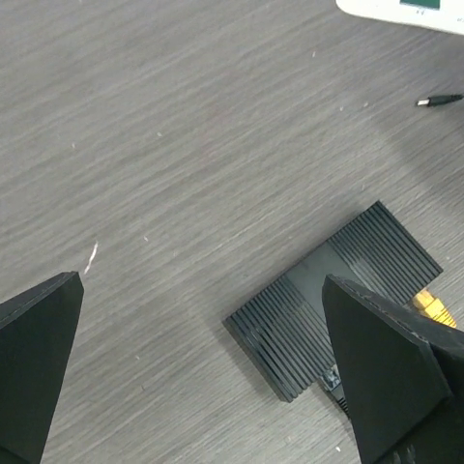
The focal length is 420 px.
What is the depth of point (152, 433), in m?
0.28
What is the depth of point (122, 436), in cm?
27.4
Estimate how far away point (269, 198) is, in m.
0.33
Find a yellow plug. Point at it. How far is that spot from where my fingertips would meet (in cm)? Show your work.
Where the fingertips would meet: pixel (199, 284), depth ≈ 14.9 cm
Yellow plug: pixel (426, 302), depth ≈ 28.7 cm
Forward = object depth − fingertip depth = 28.7 − 14.9 = 13.8 cm
Right of the fingertips ≈ 15.4 cm
Down from the fingertips ≈ 3.0 cm
Distance = √(forward² + right² + down²) = √(13.8² + 15.4² + 3.0²) = 20.9 cm
